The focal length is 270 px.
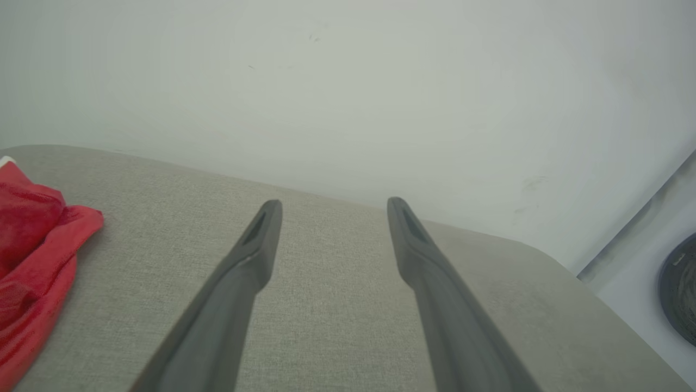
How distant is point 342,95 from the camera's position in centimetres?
59.0

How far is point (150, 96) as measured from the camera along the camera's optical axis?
0.534 meters

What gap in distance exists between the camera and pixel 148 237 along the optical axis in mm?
278

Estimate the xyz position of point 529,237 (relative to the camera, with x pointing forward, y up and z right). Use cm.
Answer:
(90.1, -17.3, 63.2)

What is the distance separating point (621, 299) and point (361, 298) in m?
1.267

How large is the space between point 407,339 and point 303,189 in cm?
46.8

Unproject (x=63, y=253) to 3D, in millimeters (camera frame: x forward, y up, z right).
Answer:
(207, -54, -232)

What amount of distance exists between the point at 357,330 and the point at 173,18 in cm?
60.4

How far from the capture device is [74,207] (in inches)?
9.69

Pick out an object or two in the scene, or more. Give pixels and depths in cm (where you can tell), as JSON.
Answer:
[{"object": "pale wall", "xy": [348, 81], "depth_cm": 57.8}, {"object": "jersey", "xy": [27, 240]}]

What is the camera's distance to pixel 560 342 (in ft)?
1.161

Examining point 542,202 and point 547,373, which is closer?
point 547,373

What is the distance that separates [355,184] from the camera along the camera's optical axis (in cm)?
69.8

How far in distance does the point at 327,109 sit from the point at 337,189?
0.205 m

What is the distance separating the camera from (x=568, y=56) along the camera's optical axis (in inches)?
24.62

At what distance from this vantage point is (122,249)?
0.831ft

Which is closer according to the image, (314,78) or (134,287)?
(134,287)

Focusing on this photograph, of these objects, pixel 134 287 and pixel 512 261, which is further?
pixel 512 261
